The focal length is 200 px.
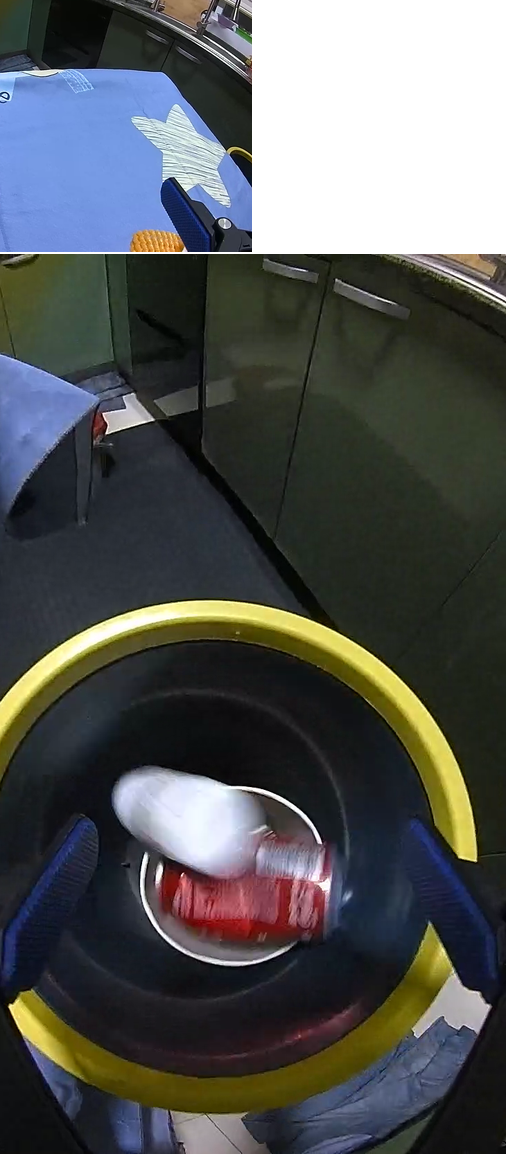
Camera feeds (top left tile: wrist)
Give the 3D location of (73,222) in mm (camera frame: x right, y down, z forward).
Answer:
(-50, 101, 185)

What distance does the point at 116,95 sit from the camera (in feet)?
1.19

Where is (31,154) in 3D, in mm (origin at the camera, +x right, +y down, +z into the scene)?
(-113, 36, 221)

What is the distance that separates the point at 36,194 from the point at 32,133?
0.09 meters

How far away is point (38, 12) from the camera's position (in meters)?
1.39

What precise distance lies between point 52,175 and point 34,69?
5.503 ft

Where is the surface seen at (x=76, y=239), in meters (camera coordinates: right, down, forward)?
(-0.044, 0.114, 0.173)

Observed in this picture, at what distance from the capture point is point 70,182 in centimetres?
21.8

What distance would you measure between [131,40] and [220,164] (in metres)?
0.87

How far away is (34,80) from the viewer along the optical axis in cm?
30.2

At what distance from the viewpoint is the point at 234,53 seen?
117.8 centimetres

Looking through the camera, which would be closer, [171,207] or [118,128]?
[171,207]

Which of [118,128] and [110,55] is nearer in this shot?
[118,128]

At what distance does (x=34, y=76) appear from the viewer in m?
0.31

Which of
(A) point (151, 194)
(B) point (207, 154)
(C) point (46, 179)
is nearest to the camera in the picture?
(C) point (46, 179)

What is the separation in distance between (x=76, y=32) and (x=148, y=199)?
130.1 centimetres

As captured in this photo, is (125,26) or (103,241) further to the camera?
(125,26)

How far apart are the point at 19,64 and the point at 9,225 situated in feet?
5.88

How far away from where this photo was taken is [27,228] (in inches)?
6.33

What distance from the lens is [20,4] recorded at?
129.9 cm

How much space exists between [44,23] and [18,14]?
280 millimetres

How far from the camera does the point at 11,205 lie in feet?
0.55

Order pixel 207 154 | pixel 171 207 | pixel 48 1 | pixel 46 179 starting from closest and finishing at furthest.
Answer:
pixel 171 207 → pixel 46 179 → pixel 207 154 → pixel 48 1
